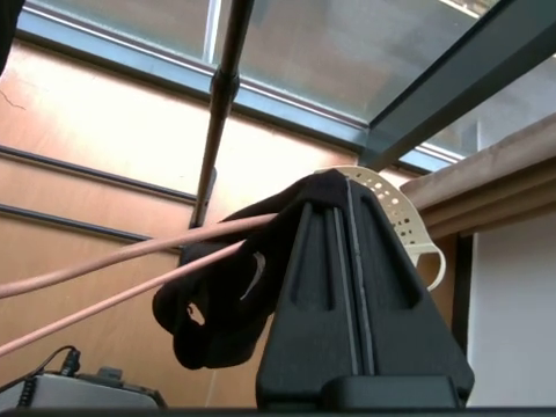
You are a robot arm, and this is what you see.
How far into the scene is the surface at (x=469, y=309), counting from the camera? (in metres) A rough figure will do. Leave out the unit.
1.3
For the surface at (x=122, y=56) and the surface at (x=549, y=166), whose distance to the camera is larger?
surface at (x=122, y=56)
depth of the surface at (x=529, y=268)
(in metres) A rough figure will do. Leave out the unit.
1.1
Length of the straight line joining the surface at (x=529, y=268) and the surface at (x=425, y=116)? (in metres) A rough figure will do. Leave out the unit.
0.6
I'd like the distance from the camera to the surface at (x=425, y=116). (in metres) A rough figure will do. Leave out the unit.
1.0
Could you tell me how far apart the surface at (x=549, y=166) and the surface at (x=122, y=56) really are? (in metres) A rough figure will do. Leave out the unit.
1.3
